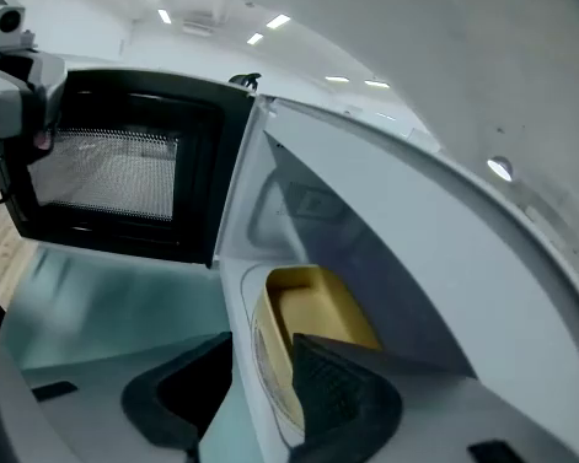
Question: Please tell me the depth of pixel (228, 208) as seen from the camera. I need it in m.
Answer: 0.213 m

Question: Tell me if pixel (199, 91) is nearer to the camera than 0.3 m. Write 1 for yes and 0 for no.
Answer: 1

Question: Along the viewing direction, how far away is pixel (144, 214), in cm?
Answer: 20.2 cm

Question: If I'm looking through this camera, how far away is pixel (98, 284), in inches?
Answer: 6.7 in

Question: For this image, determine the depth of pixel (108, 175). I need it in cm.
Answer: 15.4 cm

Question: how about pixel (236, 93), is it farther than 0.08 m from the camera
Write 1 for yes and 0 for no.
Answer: 1

